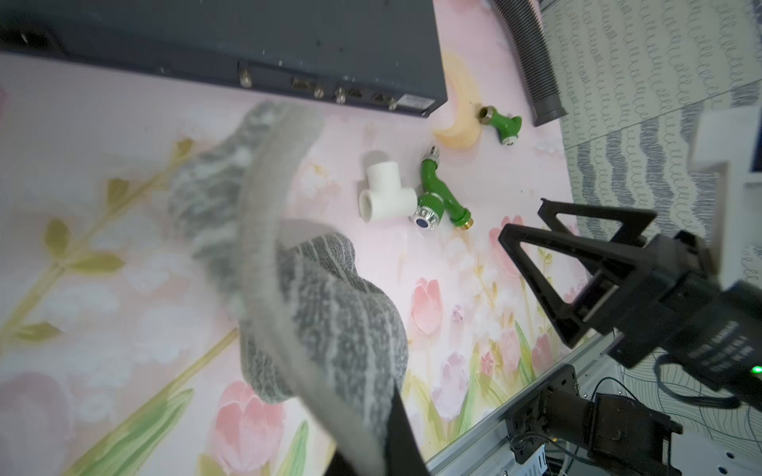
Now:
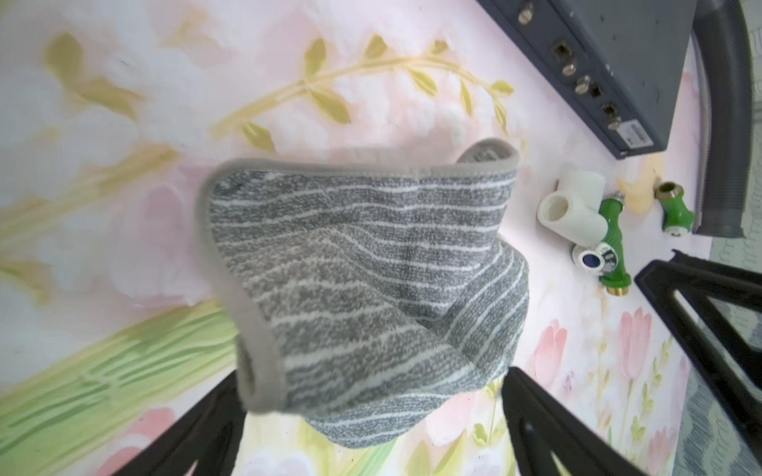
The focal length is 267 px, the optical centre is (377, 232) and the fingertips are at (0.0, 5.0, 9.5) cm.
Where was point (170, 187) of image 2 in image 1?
out of view
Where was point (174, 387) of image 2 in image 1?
out of view
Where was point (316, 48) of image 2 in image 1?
[55, 229]
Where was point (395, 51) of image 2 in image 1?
[139, 179]
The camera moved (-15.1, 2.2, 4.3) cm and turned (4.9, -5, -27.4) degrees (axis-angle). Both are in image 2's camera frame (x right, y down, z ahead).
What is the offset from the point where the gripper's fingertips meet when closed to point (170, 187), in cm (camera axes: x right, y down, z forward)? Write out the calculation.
Same point in image 1: out of view, so can't triangulate
Depth by eye ~ 13.8 cm
Right of the camera = (x - centre x) * depth / focal length = (170 - 377) * 13.8 / 267 = -10.7 cm
Down from the camera = (y - centre y) * depth / focal length = (187 - 232) * 13.8 / 267 = -2.3 cm
From the fingertips = (right, down, depth) - fingertips = (-10.7, -2.3, 13.8) - (0.0, 5.0, 9.5) = (-10.7, -7.3, 4.3) cm
Between the fingers? no
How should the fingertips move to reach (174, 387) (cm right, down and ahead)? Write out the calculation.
Same point in image 1: out of view, so can't triangulate
Depth by eye ~ 14.2 cm
Right of the camera ~ -10.8 cm
Down from the camera ~ 7.7 cm
From the fingertips = (right, down, depth) - fingertips = (-10.8, 7.7, 14.2) - (0.0, 5.0, 9.5) = (-10.8, 2.7, 4.7) cm
Between the fingers? no
